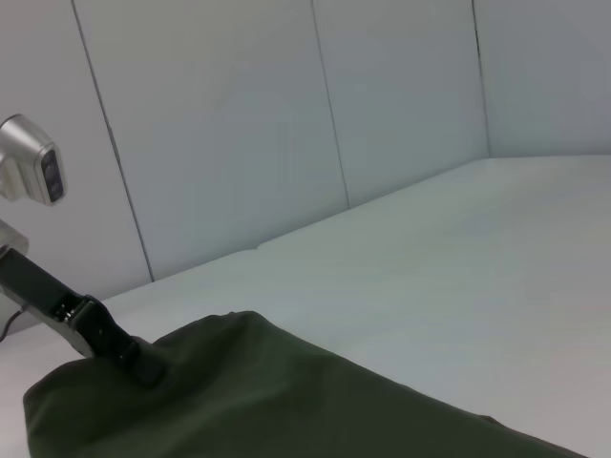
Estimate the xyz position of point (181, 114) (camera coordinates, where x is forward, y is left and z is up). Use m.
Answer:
(0.864, 0.192, 0.173)

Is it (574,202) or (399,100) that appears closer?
(574,202)

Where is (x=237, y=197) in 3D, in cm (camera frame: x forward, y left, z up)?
(93.1, 11.9, 5.4)

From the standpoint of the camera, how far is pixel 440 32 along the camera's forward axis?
44.46 inches

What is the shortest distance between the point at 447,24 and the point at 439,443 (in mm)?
963

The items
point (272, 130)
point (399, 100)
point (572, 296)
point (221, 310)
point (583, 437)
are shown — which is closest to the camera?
point (583, 437)

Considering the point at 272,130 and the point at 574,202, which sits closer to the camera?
the point at 574,202

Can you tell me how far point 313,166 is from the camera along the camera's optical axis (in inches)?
39.71

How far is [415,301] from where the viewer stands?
0.577 metres

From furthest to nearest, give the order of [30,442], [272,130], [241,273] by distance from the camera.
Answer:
[272,130], [241,273], [30,442]

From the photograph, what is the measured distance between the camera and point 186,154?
875 mm

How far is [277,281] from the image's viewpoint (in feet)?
2.382

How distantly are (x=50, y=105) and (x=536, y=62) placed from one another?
0.838 m

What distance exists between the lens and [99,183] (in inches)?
31.85

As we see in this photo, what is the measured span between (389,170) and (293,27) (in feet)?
1.052

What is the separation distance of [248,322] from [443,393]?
0.204 m

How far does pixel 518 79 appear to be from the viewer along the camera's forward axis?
1.127 m

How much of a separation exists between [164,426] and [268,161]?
0.587 metres

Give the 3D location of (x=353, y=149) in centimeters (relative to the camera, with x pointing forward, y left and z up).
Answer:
(105.2, -7.7, 14.9)

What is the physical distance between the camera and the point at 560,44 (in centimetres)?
103.3

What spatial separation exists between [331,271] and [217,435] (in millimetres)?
342

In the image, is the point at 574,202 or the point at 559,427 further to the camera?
the point at 574,202

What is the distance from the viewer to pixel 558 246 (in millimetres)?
647
